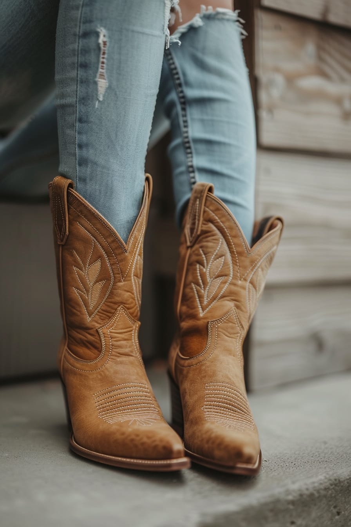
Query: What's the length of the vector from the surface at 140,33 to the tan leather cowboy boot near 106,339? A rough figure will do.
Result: 0.32m
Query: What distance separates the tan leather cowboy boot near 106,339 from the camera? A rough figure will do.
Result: 0.75m
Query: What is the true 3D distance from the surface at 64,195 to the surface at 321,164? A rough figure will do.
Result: 0.48m
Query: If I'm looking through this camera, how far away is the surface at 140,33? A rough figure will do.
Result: 0.71m
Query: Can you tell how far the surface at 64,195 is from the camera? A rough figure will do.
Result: 0.73m
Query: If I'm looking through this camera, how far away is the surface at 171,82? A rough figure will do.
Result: 0.82m
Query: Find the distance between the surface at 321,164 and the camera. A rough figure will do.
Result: 1.06m
